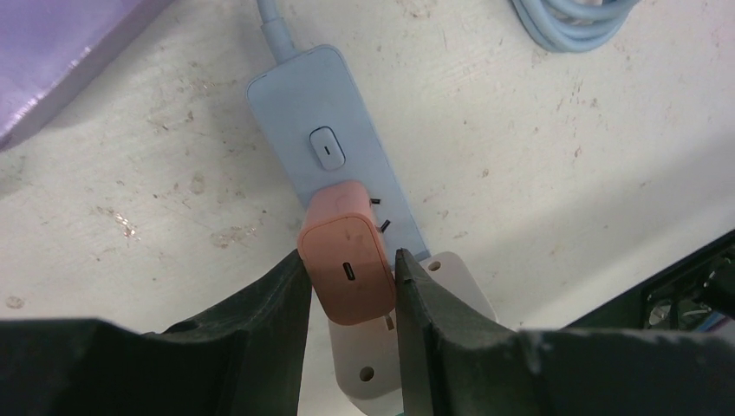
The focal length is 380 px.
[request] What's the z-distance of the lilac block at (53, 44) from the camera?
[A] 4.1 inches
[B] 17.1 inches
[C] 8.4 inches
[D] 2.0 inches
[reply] A
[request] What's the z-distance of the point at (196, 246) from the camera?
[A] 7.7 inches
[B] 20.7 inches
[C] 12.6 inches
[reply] A
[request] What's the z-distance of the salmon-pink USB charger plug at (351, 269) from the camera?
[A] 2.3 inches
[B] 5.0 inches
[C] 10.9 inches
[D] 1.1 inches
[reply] B
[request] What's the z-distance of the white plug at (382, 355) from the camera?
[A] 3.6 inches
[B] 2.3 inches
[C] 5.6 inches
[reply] C
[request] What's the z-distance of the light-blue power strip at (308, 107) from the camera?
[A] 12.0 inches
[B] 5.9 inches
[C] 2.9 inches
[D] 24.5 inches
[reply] B
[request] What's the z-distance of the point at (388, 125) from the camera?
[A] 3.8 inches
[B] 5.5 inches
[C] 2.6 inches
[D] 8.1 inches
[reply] D
